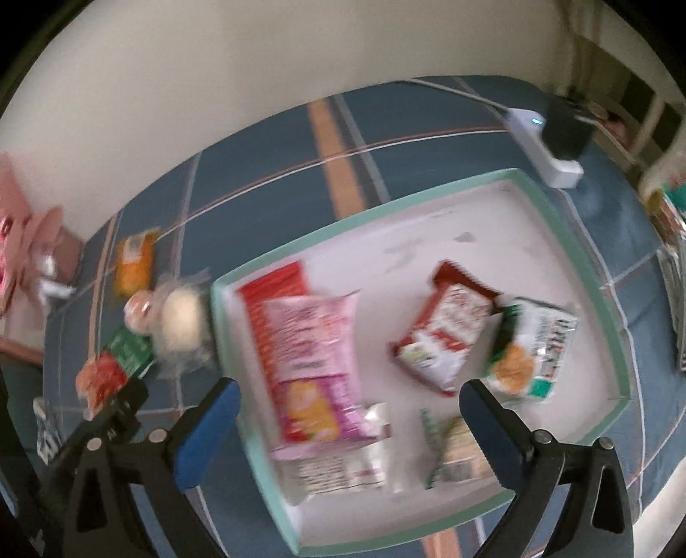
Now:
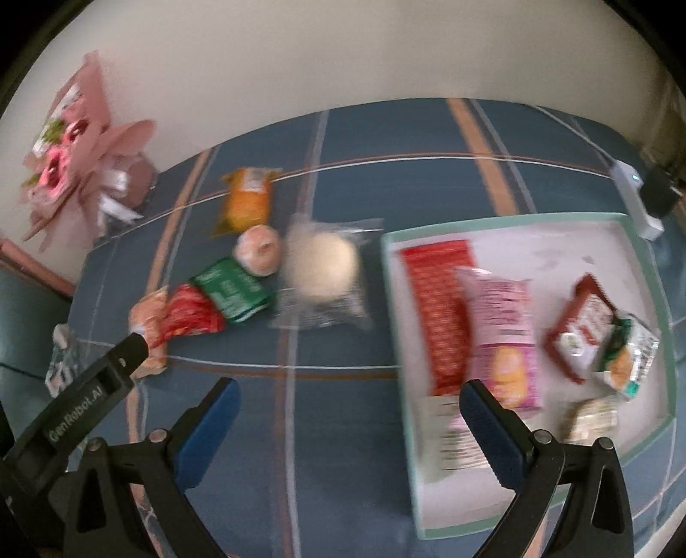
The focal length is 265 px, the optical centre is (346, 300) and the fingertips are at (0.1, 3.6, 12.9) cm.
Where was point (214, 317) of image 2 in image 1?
[124, 376]
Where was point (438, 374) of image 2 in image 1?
[276, 409]
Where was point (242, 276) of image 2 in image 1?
[135, 339]
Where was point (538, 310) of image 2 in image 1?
[384, 320]
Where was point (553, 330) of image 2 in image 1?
[397, 343]
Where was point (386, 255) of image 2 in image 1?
[217, 302]
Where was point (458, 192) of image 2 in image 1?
[304, 206]
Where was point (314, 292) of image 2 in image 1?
[171, 347]
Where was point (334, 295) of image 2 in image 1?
[188, 346]
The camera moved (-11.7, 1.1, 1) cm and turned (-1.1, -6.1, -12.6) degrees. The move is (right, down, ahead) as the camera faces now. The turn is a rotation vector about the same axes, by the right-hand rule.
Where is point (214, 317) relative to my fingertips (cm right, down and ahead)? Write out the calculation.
Same point in image 1: (124, 376)
Lens distortion: too large to triangulate
Estimated depth ≈ 23.8 cm
Right of the camera ≈ -13.1 cm
Down from the camera ≈ 1.7 cm
From the fingertips = (right, down, depth) - fingertips = (-13.1, 1.7, 23.8) - (0.1, 3.6, 12.9) = (-13.2, -1.9, 10.9) cm
Between the fingers? no
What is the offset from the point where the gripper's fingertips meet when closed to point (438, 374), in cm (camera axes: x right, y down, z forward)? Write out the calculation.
Same point in image 1: (276, 409)
Lens distortion: too large to triangulate
Estimated depth ≈ 18.2 cm
Right of the camera ≈ 6.8 cm
Down from the camera ≈ 5.5 cm
From the fingertips = (right, down, depth) - fingertips = (6.8, 5.5, 18.2) - (0.1, 3.6, 12.9) = (6.7, 1.9, 5.3) cm
Between the fingers? no
